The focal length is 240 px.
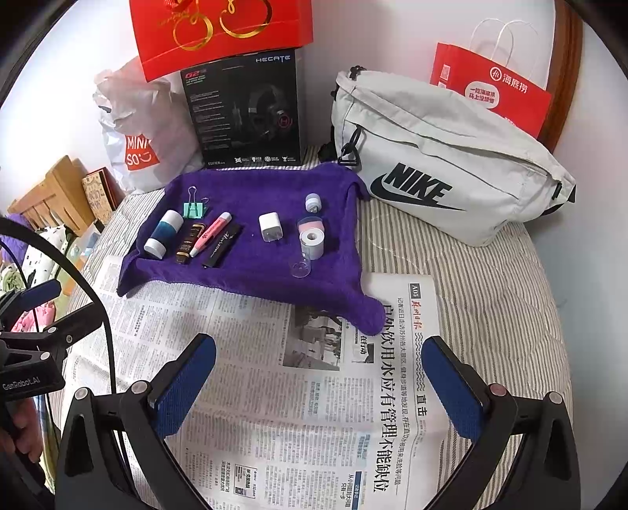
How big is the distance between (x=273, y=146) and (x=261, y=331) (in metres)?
0.34

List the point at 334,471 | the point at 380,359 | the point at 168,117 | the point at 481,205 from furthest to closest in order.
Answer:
1. the point at 168,117
2. the point at 481,205
3. the point at 380,359
4. the point at 334,471

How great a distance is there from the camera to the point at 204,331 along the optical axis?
26.2 cm

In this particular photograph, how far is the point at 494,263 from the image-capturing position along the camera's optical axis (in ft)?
1.03

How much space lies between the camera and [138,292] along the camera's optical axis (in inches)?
11.45

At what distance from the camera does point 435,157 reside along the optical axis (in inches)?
10.82

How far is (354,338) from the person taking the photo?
0.845ft

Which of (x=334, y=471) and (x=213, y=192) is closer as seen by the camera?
(x=334, y=471)

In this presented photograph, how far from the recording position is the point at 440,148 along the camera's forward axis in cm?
27.2

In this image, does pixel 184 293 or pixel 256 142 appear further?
pixel 256 142

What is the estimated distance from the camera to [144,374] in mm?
221

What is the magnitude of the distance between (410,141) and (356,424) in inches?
13.78

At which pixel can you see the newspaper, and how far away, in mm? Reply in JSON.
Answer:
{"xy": [275, 412], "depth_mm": 210}

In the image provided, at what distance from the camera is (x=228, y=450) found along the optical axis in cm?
18.1

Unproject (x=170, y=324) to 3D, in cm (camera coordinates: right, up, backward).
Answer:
(-19.4, -7.5, -26.6)

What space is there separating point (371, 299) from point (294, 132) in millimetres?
325

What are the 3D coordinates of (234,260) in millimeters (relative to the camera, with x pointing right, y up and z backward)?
(-116, 9, -315)

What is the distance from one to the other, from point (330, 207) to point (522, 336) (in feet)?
1.16
